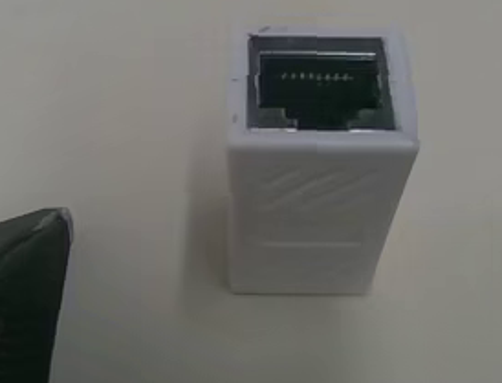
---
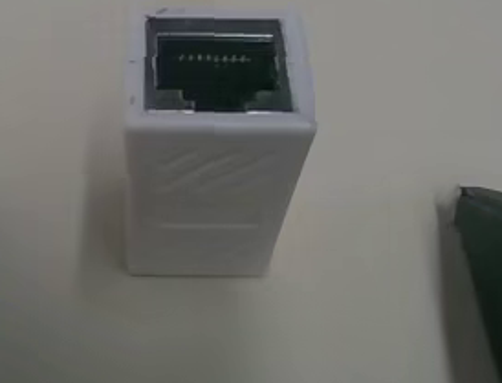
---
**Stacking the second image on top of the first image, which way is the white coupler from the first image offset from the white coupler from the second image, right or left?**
right

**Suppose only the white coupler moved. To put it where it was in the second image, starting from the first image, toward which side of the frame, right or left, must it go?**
left

